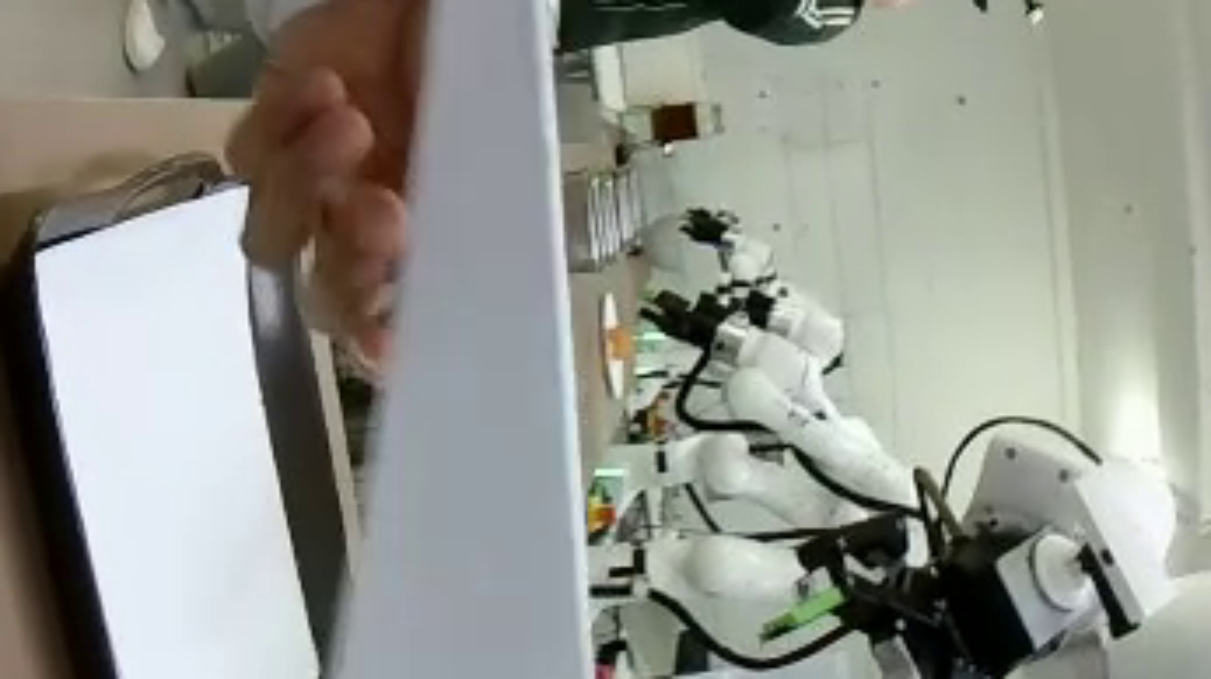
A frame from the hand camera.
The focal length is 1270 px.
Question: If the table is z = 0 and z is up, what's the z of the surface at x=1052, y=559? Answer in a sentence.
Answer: It's 42.1 centimetres up.

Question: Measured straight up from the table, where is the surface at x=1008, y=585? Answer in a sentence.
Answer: Its height is 39.6 centimetres.

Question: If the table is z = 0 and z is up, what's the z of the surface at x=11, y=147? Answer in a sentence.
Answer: It's 0.0 centimetres up.

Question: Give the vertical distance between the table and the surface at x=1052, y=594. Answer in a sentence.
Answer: Its height is 41.9 centimetres.

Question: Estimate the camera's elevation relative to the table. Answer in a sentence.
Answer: The camera is at 28.4 centimetres.

